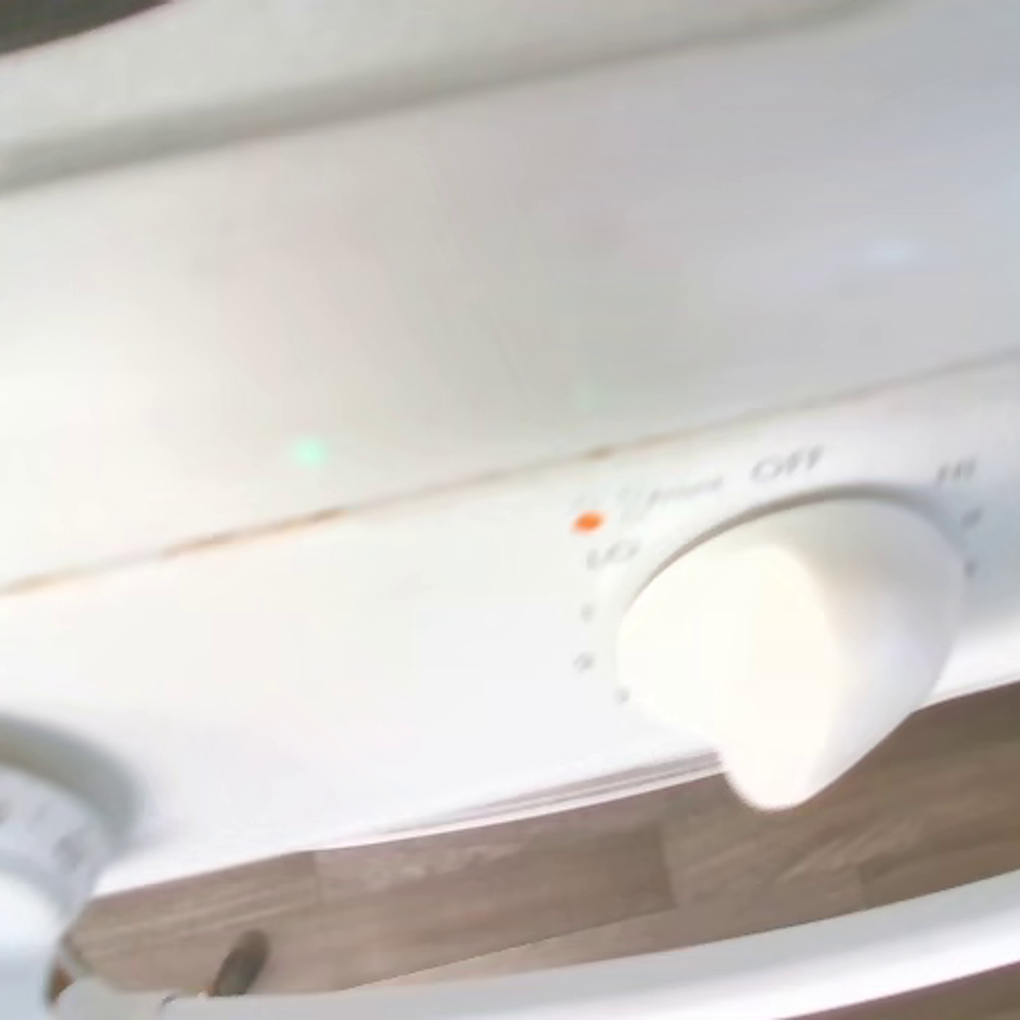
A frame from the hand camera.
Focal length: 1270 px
Please work out how wide the knob at (791, 636) is. Tell me briefly. Answer: Edge to edge, the knob at (791, 636) spans 4.7cm.
Estimate the camera's range to the knob at (791, 636). Use a full sentence. Answer: By my estimate, the knob at (791, 636) is 16.0cm from the camera.
